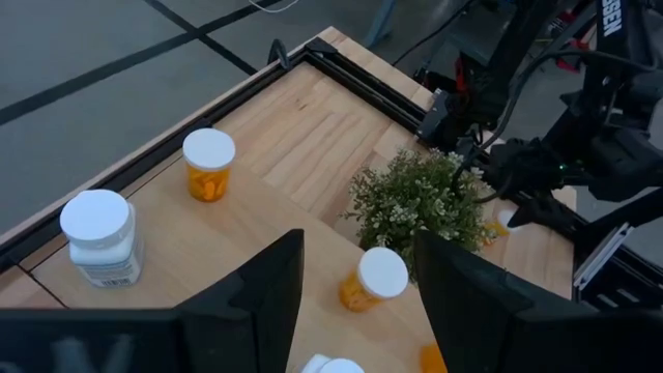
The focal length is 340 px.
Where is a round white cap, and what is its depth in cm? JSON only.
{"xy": [383, 269], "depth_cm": 29.3}
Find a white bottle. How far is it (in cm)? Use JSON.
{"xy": [97, 217], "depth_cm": 22.4}
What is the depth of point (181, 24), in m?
2.012
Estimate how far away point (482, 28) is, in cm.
216.0
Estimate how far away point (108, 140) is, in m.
1.428
